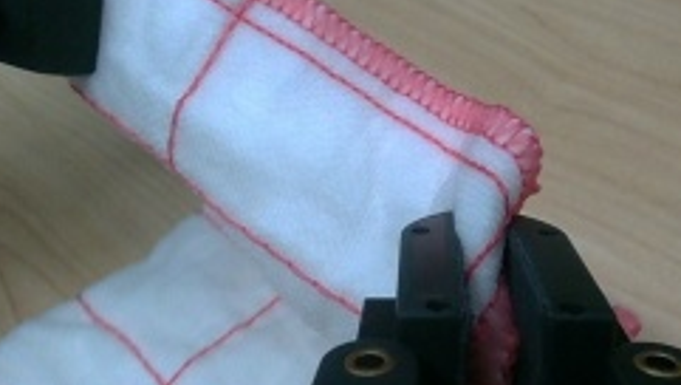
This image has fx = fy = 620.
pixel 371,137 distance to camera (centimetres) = 11
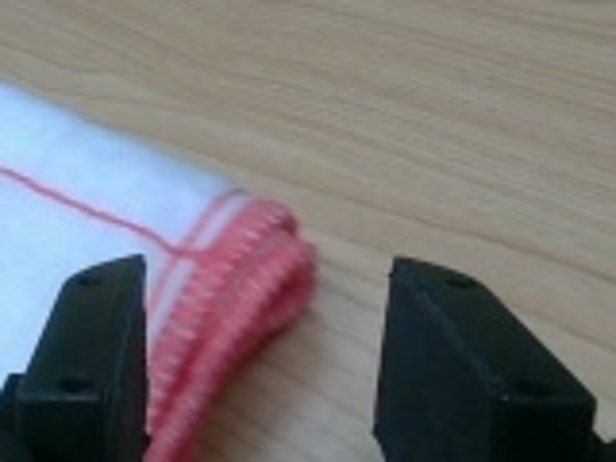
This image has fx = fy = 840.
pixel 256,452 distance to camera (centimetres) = 15
